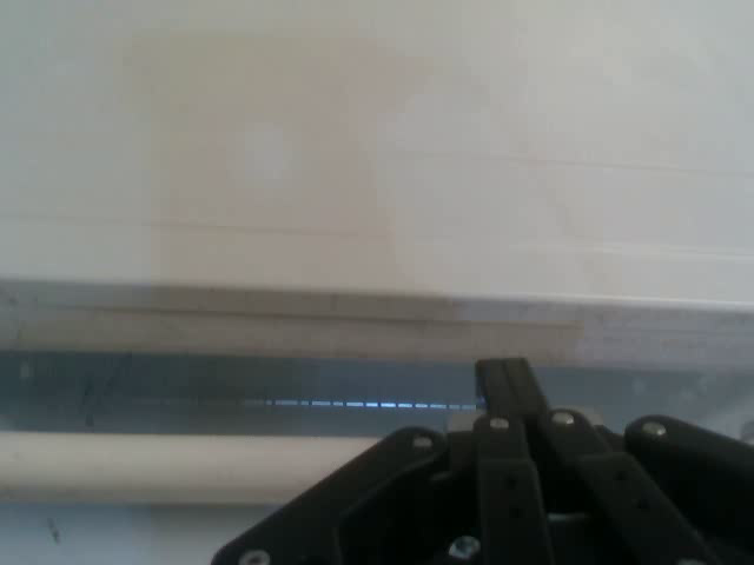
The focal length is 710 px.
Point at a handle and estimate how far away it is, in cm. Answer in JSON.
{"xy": [143, 467], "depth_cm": 19.8}
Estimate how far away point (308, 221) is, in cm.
22.3
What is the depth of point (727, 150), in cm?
25.9
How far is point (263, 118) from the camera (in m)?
0.240
